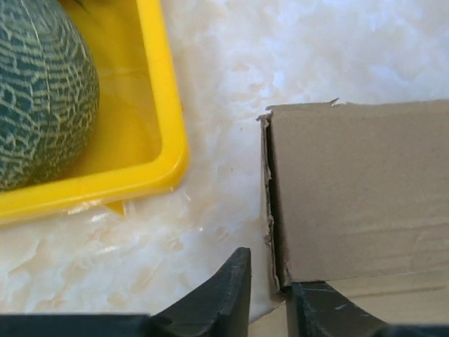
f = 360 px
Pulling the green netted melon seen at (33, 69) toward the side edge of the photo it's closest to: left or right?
left
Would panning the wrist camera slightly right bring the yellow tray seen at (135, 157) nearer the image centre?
no
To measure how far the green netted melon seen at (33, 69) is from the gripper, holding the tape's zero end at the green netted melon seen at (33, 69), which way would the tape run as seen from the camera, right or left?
right
